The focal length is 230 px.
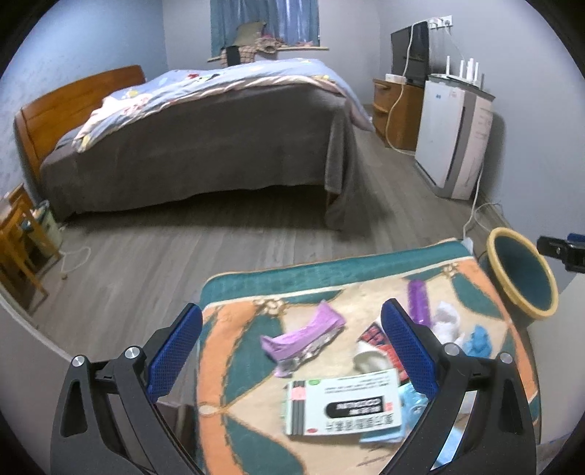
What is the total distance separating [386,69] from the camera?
217.1 cm

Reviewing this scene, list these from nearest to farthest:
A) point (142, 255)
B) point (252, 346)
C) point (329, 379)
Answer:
point (329, 379), point (252, 346), point (142, 255)

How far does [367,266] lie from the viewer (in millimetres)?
361

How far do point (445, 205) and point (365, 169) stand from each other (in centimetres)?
48.3

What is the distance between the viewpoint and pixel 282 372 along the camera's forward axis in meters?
0.254

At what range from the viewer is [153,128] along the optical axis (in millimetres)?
650

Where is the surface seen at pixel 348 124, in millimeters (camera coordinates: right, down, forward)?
(168, -356, 604)

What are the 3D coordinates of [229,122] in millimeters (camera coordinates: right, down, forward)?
(-206, -384, 639)

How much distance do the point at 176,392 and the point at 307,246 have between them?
1.953ft

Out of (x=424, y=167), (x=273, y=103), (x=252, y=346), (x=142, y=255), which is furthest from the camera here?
(x=424, y=167)

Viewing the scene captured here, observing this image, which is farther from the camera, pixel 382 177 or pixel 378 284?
pixel 382 177

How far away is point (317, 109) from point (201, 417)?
746 millimetres

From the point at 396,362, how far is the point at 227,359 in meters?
0.223

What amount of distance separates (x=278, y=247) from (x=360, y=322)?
18.86 inches

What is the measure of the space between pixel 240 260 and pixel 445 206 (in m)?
0.952

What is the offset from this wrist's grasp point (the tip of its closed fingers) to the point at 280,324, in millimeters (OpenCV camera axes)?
(-18, 83, 175)

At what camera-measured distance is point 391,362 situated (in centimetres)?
22.5

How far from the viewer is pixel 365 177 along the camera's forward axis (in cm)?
108.6

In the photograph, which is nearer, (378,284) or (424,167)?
(378,284)

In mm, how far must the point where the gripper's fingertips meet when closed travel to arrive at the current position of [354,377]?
158

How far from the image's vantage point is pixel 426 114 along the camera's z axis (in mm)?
930

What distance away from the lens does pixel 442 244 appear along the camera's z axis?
0.390m

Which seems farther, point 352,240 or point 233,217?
point 233,217

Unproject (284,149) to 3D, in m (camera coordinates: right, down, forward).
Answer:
(-0.027, -0.289, 0.670)

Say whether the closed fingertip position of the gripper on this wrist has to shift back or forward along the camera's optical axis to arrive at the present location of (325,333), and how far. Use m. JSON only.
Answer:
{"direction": "forward", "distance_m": 0.146}

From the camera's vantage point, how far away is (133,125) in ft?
2.087

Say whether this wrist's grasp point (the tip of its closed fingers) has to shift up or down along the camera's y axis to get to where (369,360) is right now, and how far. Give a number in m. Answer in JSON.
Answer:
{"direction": "down", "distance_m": 0.112}
